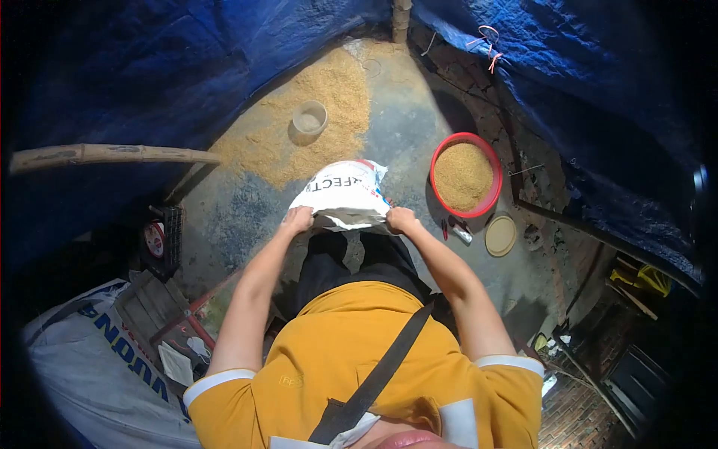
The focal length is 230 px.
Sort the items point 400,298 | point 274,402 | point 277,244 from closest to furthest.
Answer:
1. point 274,402
2. point 400,298
3. point 277,244

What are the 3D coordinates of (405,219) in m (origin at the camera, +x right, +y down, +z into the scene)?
(0.112, -0.010, 0.518)

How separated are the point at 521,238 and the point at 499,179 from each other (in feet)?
1.765

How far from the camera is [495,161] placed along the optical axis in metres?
1.101

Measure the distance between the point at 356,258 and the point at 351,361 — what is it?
1.066 meters

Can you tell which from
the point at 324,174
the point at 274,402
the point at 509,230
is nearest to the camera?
the point at 274,402

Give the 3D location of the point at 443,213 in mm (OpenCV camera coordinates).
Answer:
(498, -59, 1259)

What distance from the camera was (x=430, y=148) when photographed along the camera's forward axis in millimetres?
1194

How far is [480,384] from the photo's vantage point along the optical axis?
6.42 inches

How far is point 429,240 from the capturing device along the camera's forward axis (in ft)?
1.432

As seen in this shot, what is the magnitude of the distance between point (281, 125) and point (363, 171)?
0.576 meters

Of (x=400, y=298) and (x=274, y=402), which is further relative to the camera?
(x=400, y=298)

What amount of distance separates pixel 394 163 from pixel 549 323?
2087 millimetres

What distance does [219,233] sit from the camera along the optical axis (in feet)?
4.145

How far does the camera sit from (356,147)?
118.7 centimetres

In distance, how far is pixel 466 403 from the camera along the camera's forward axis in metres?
0.125

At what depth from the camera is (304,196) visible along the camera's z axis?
2.541 ft

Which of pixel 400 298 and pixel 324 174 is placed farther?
pixel 324 174

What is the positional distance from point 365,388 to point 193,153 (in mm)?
1159

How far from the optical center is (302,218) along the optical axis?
1.832 ft

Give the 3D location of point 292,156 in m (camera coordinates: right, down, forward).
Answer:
(-0.347, -0.363, 1.179)

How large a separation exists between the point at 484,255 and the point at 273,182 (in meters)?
1.377

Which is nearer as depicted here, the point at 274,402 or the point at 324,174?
the point at 274,402
